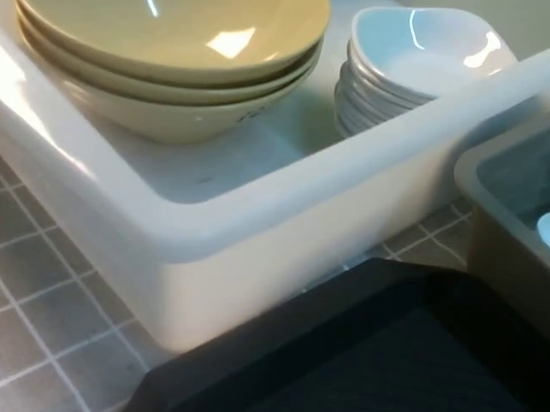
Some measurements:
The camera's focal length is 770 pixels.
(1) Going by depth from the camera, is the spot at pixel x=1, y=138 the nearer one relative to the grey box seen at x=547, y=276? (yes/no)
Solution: no
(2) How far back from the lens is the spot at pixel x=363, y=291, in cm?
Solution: approximately 49.3 centimetres
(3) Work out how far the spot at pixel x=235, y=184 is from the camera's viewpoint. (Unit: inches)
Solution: approximately 23.5 inches
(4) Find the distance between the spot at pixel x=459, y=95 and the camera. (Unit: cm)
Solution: approximately 46.3 centimetres
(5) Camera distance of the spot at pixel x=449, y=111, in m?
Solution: approximately 0.451 metres
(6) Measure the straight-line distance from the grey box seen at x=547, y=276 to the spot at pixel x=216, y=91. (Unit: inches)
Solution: approximately 9.5 inches
